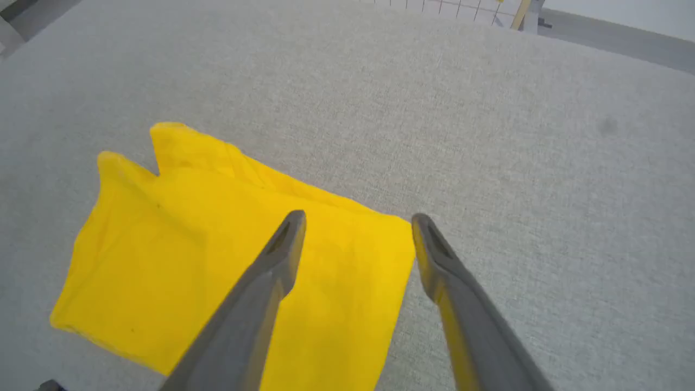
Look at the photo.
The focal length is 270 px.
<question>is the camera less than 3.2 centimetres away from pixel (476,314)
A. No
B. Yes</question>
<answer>A.</answer>
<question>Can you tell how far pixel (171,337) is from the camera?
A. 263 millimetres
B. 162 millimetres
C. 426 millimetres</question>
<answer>B.</answer>
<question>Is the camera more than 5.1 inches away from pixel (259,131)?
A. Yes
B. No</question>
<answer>A.</answer>
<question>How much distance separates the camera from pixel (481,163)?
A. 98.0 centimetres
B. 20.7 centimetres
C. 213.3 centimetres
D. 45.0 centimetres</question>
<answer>B.</answer>
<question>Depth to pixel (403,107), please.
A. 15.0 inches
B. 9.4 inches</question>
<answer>B.</answer>
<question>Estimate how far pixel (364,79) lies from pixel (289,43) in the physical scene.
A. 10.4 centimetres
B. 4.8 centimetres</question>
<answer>A.</answer>
